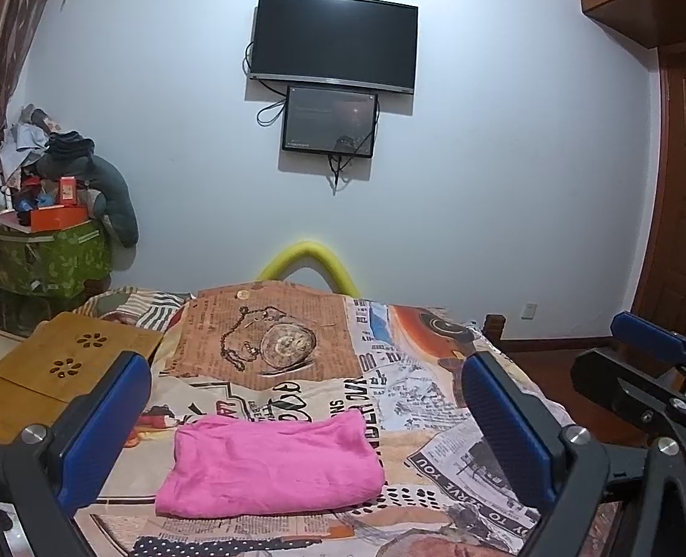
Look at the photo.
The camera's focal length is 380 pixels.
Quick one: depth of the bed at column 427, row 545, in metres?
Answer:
Depth: 0.307 metres.
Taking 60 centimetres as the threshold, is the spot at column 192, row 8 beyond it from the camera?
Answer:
yes
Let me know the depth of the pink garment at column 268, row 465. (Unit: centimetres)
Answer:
Somewhere near 42.0 centimetres.
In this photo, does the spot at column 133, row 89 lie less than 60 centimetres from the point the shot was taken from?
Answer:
no
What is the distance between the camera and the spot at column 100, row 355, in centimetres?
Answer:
Roughly 71.7 centimetres from the viewpoint.
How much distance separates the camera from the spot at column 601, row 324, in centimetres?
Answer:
Roughly 206.8 centimetres from the viewpoint.
